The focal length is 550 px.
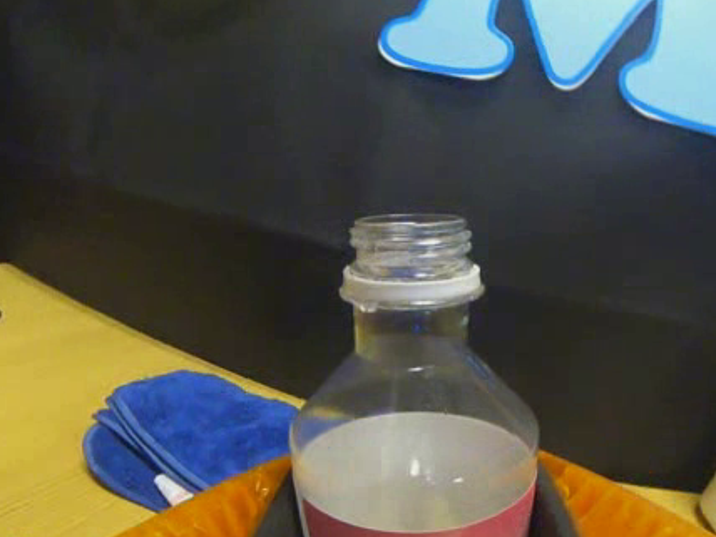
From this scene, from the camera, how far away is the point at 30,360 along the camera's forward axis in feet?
1.51

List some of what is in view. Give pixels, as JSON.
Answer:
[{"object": "water bottle", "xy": [417, 504]}]

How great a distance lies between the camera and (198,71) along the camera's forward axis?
1.584 feet

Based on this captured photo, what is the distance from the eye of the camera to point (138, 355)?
54.0cm

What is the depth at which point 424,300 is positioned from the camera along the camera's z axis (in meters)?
0.10

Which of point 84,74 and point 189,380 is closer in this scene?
point 189,380

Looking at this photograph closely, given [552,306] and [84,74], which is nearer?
[552,306]

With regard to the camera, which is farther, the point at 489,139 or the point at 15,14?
the point at 15,14

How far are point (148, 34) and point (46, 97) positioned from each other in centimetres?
17.4

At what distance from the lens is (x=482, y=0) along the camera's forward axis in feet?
1.29

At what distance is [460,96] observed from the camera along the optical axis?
412mm

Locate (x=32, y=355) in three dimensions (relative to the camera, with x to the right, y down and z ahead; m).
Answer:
(-0.331, 0.104, 0.469)

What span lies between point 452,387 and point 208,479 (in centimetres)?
27.3

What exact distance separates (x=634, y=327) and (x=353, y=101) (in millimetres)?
322

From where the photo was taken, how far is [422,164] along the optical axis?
431 mm

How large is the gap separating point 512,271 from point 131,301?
409mm

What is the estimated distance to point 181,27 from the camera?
19.01 inches

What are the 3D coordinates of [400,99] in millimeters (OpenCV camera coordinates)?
(34, -160, 428)
